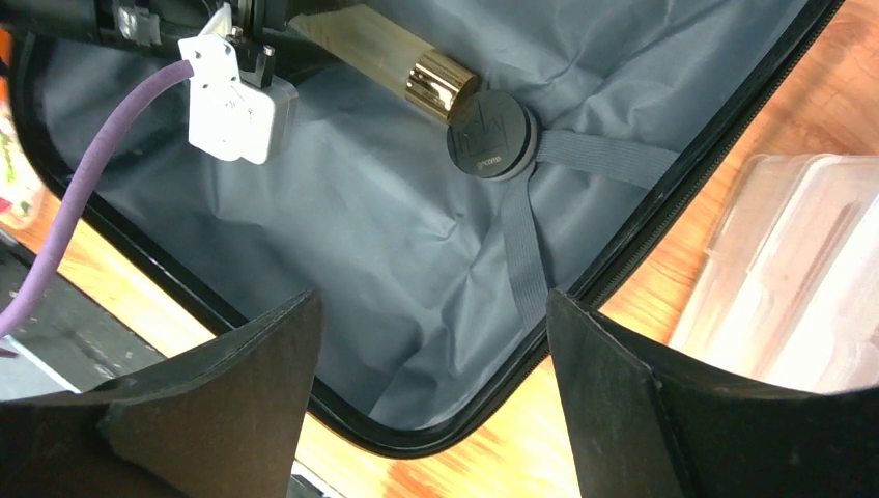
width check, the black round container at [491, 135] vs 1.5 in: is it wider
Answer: Yes
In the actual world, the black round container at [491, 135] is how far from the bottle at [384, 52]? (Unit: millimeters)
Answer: It comes to 101 mm.
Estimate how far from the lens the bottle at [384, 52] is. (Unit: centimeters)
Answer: About 32.5 cm.
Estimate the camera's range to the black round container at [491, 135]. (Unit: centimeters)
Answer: The camera is 31.2 cm from the black round container at [491, 135].
